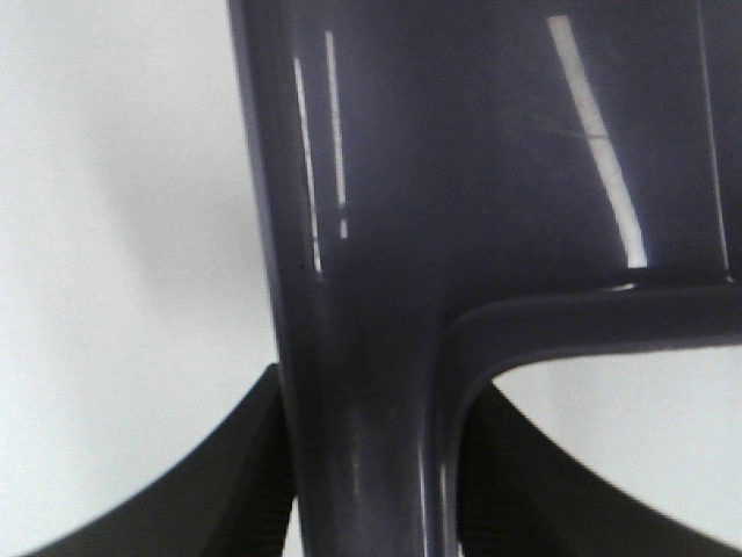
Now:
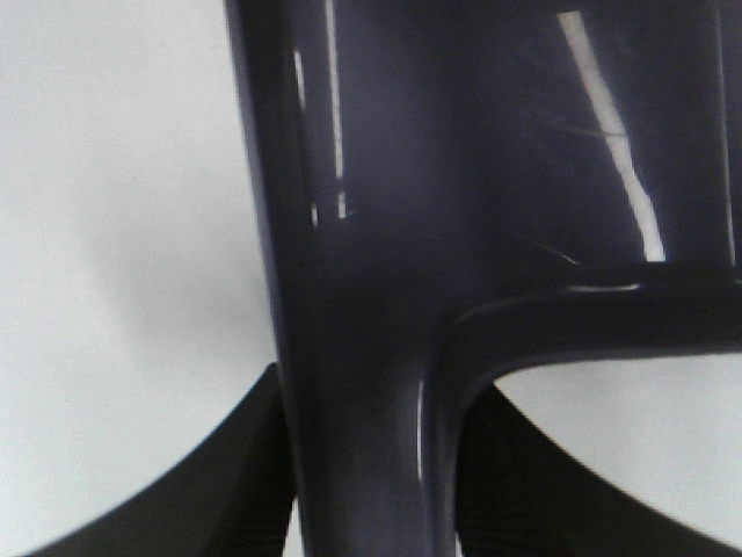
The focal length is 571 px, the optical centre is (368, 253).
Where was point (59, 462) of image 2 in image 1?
[100, 427]
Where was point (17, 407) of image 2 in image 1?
[65, 378]
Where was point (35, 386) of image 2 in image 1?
[86, 360]
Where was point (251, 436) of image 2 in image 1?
on the gripper
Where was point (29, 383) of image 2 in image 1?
[80, 357]
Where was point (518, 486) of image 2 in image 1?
on the gripper
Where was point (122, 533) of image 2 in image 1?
on the gripper
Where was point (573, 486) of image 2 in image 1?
on the gripper
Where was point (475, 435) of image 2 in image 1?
on the gripper
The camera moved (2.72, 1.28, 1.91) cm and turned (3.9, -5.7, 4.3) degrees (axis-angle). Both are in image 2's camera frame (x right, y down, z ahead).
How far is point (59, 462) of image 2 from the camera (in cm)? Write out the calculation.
Same point in image 1: (100, 427)
Lens distortion: small
Without the rotation = (100, 427) rotated by (-3.9, 5.7, -4.3) degrees = (176, 480)
Disparity in x = 176 - 59 = 117 px
Pixels from centre = 176 - 368 = -192 px
Depth = (focal length * move right - pixels from centre * move ahead) / disparity = (571 * 2.72 - (-192) * 1.91) / 117 = (1553.12 - (-366.72)) / 117 = 1919.84 / 117 = 16.4 cm
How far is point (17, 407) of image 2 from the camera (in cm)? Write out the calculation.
Same point in image 1: (65, 378)
Lens distortion: small
Without the rotation = (65, 378) rotated by (-3.9, 5.7, -4.3) degrees = (141, 433)
Disparity in x = 141 - 17 = 124 px
Pixels from centre = 141 - 368 = -227 px
Depth = (focal length * move right - pixels from centre * move ahead) / disparity = (571 * 2.72 - (-227) * 1.91) / 124 = (1553.12 - (-433.57)) / 124 = 1986.69 / 124 = 16.0 cm
